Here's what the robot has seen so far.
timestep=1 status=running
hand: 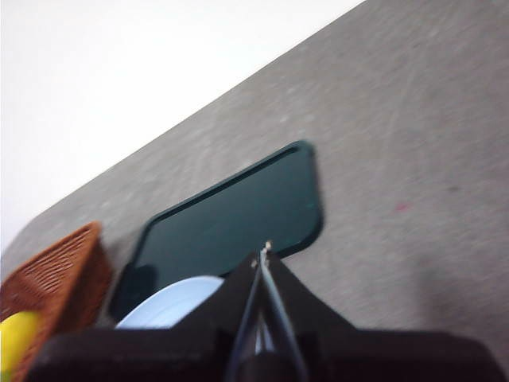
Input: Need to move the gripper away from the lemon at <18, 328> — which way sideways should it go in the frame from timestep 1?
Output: right
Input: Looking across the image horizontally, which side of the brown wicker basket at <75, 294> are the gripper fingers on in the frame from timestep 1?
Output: right
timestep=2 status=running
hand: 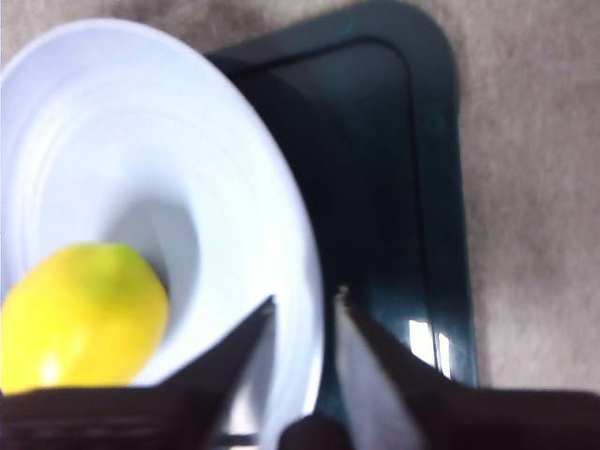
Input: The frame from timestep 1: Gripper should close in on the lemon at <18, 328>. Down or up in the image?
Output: down
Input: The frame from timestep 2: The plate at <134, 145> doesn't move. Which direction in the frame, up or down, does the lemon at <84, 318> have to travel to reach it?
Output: up
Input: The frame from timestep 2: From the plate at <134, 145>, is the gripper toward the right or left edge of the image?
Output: right
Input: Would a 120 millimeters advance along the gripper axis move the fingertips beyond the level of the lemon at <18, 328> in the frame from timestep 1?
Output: No
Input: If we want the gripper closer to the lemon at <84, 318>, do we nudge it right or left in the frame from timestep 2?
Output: left
